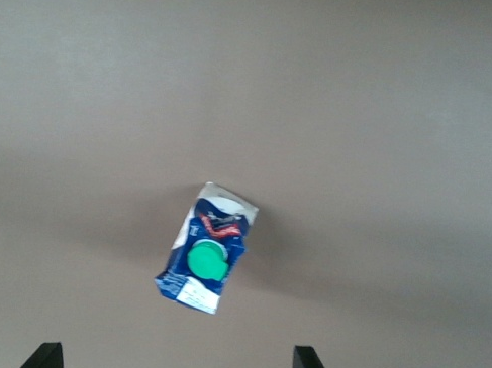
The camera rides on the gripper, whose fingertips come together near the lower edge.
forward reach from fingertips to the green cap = 17 cm
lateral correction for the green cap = right by 1 cm
